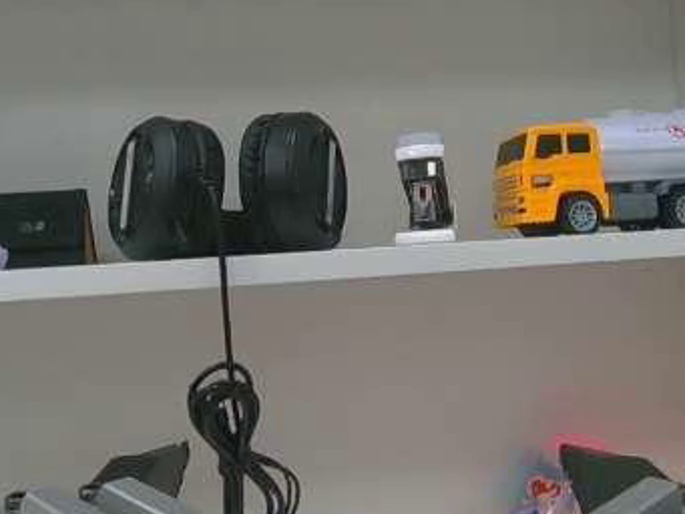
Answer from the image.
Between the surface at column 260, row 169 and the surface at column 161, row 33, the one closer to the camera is the surface at column 260, row 169.
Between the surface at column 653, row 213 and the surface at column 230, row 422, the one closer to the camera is the surface at column 230, row 422.
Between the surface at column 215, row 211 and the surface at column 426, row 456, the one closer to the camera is the surface at column 215, row 211.
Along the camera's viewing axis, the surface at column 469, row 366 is 74.8 centimetres out.
